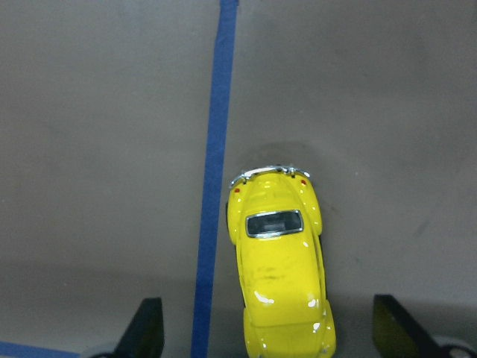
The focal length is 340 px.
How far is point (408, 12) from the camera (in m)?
0.168
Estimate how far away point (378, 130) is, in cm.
17.9
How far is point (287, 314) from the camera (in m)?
0.162
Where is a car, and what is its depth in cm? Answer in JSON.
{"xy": [273, 214], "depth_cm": 16.4}
